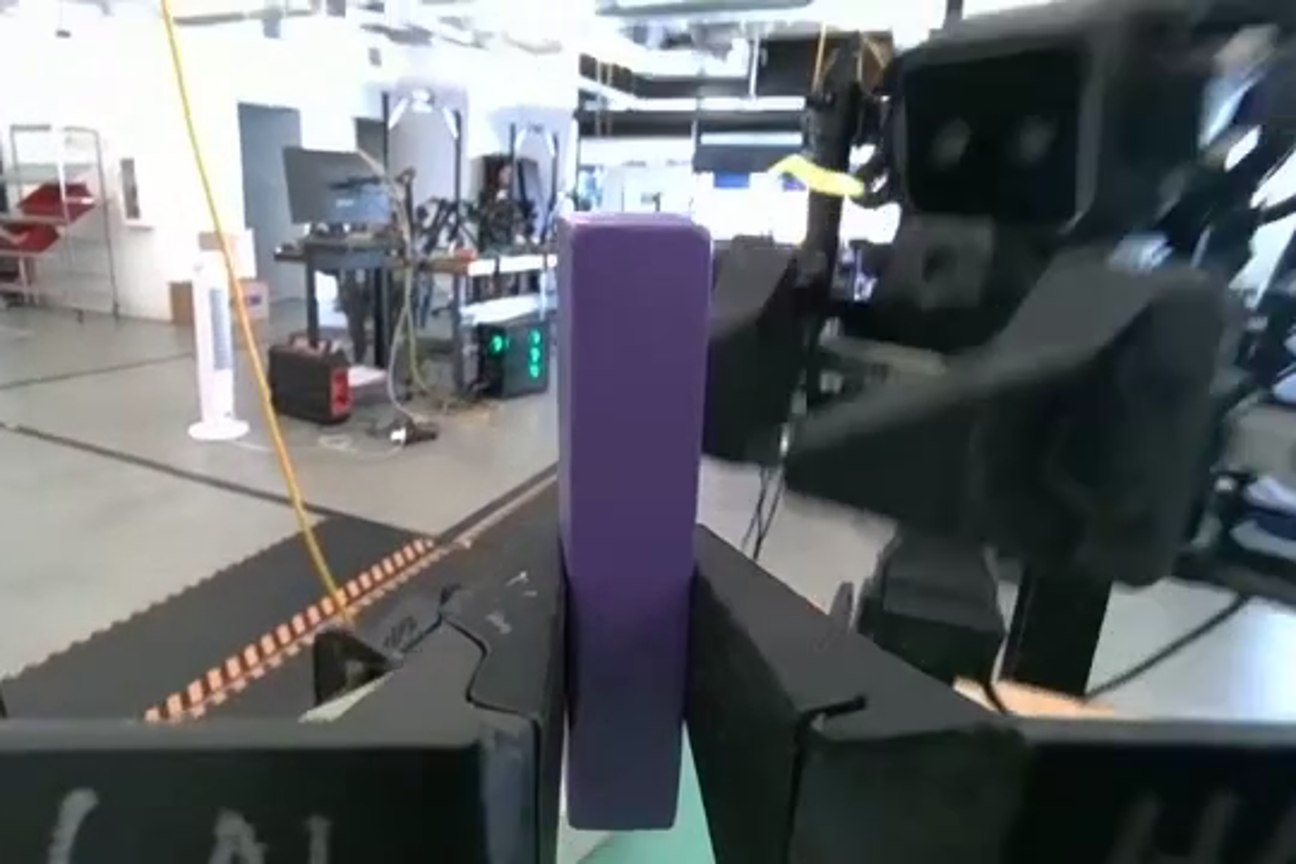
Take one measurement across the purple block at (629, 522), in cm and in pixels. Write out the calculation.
Real size ≈ 1.5 cm
Endpoints: (560, 522), (694, 522)
Size in pixels = 694 − 560 = 134 px
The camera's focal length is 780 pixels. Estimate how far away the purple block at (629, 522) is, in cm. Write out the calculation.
Distance = focal length × real size / size in pixels = 780 × 1.5 / 134 = 8.7 cm
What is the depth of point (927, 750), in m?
0.043
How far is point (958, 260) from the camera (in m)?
0.185
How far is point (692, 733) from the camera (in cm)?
8.7
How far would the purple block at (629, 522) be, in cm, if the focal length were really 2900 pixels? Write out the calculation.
Distance = focal length × real size / size in pixels = 2900 × 1.5 / 134 = 32.5 cm
